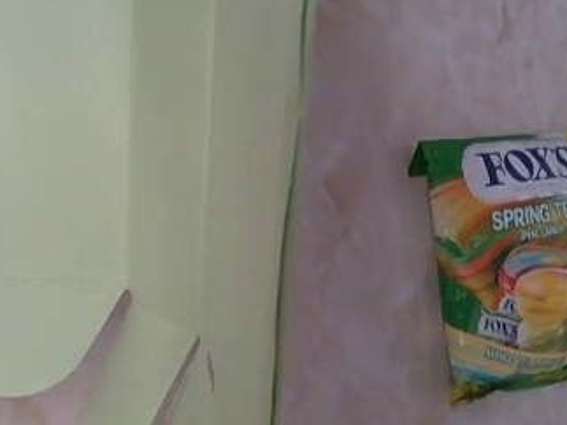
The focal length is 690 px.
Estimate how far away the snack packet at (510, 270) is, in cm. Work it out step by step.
Real size: about 14.0 cm
Endpoints: (496, 137), (523, 387)
Apparent size = sqrt((523 - 496)^2 + (387 - 137)^2) = 251 px
Depth = focal length * real size / apparent size = 690 * 14.0 / 251 = 38.5 cm
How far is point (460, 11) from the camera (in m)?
0.405
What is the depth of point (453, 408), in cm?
39.0
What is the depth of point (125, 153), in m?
0.227
